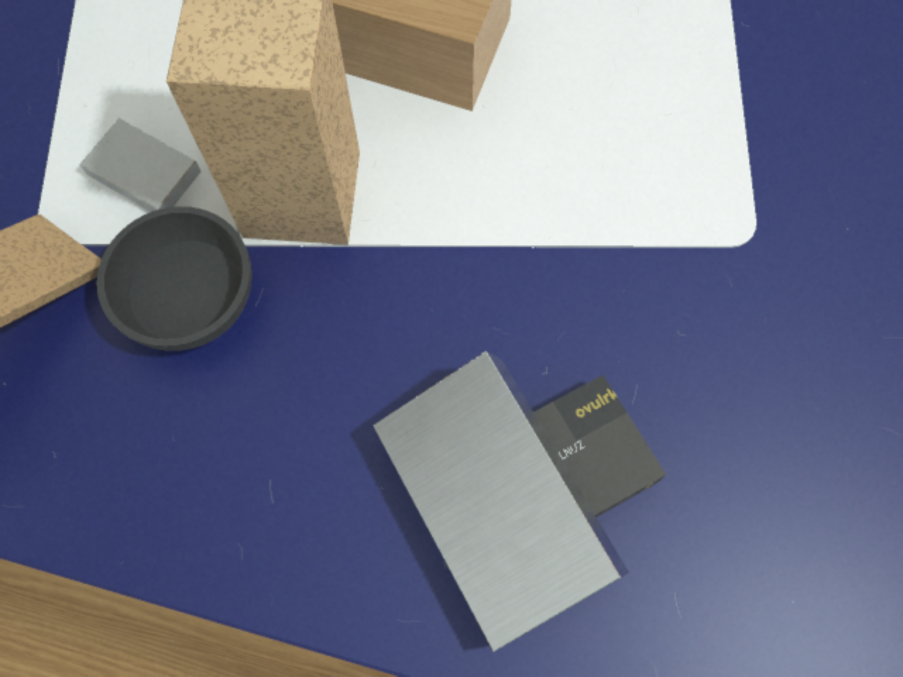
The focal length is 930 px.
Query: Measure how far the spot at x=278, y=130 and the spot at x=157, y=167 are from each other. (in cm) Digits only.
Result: 16.2
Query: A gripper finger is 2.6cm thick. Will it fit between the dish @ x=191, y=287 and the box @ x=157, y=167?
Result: Nope
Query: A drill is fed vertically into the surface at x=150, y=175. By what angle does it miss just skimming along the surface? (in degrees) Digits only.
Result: 90
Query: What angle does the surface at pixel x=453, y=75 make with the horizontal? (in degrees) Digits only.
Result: 90
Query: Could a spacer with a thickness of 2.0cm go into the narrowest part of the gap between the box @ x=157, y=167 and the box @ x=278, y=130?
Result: Yep
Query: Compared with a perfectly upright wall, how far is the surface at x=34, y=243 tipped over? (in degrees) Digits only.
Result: 58
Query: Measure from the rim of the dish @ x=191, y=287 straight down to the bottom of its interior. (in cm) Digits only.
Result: 2.5
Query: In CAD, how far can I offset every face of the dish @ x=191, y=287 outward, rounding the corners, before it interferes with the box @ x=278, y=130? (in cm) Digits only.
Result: 0.4
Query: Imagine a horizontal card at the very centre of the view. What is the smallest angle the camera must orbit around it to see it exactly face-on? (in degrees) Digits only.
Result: 20
